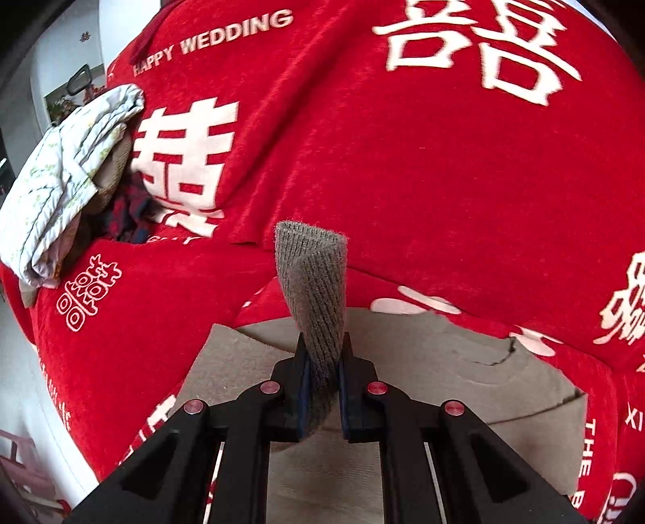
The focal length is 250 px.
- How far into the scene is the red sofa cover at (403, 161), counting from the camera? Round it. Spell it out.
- twenty-four centimetres
